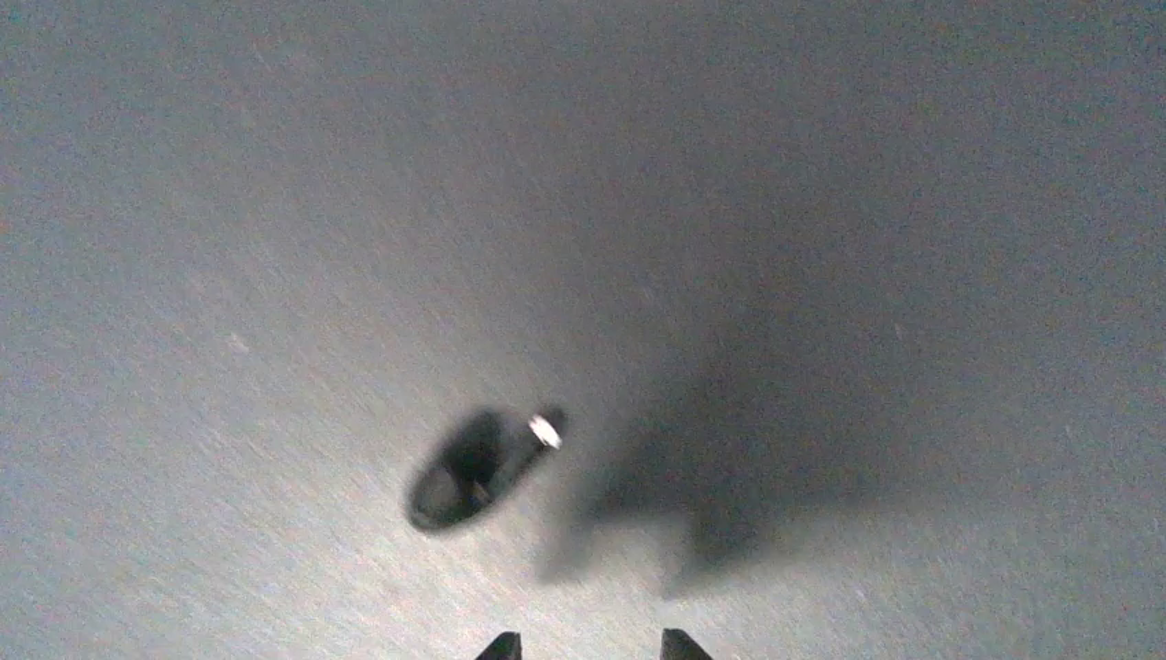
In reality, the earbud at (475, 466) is 1.7 centimeters wide.
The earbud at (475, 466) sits 12.1 centimeters from the camera.
